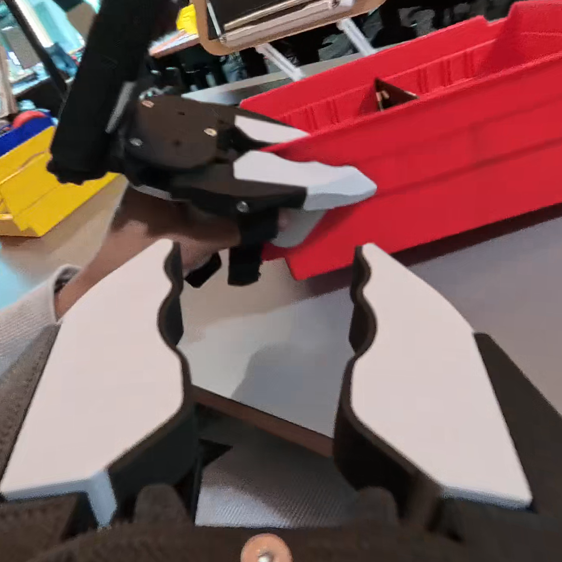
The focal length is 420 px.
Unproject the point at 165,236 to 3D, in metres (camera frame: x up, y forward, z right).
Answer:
(0.028, 0.253, -0.070)

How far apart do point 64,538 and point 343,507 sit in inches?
10.21

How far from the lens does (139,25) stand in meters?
0.17

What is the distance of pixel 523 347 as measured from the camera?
24.8 cm

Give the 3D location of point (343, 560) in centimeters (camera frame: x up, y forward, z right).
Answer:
(-3.3, 5.2, 0.7)

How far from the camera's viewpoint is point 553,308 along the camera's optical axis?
26.0 centimetres

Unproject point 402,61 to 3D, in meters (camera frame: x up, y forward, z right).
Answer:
(0.215, 0.411, 0.118)

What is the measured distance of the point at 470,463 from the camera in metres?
0.07

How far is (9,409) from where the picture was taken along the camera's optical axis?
0.237 feet

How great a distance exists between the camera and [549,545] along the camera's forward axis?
0.192 ft

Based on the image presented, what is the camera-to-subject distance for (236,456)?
32.6 centimetres

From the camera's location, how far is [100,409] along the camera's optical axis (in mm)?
73

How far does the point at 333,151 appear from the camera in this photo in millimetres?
250
